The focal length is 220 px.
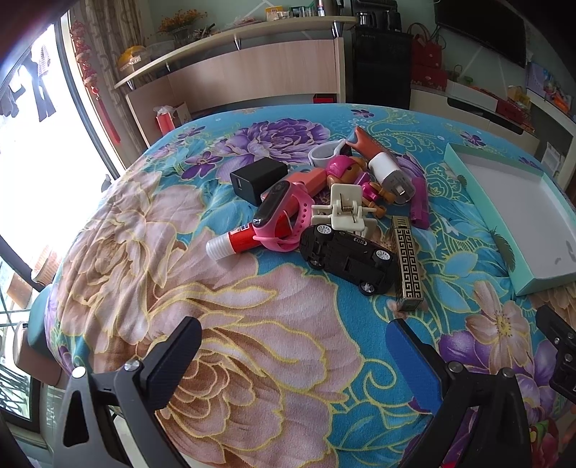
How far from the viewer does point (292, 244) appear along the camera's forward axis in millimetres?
176

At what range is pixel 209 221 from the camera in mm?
217

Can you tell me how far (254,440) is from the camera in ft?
0.333

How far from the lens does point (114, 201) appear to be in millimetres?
265

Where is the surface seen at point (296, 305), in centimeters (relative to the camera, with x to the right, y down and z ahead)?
(0.3, 3.7, 15.5)

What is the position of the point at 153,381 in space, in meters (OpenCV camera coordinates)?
(-0.050, 0.046, 0.059)

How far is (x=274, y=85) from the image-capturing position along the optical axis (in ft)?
3.800

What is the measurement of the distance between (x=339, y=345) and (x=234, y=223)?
0.148 meters

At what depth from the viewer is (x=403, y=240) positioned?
158mm

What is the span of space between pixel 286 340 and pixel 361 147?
8.49 inches

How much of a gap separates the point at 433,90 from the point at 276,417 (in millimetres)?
1666

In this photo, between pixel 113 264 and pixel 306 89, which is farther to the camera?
pixel 306 89

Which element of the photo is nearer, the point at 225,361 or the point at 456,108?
the point at 225,361

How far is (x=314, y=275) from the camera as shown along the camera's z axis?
16.7 cm

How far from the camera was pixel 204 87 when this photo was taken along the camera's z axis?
116.1cm

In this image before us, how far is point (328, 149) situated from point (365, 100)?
1.140 meters

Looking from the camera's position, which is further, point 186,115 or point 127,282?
point 186,115

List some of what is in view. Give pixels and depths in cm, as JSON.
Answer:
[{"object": "black charger cube", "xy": [257, 180], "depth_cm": 20.9}, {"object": "magenta tube", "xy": [421, 205], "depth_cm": 19.1}, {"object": "red-and-white glue stick", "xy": [239, 239], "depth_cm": 17.9}, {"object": "white plug adapter", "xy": [391, 175], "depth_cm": 18.6}, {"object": "gold-and-black patterned case", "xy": [407, 259], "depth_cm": 14.7}, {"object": "pink smartwatch", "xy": [283, 216], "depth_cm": 16.8}]
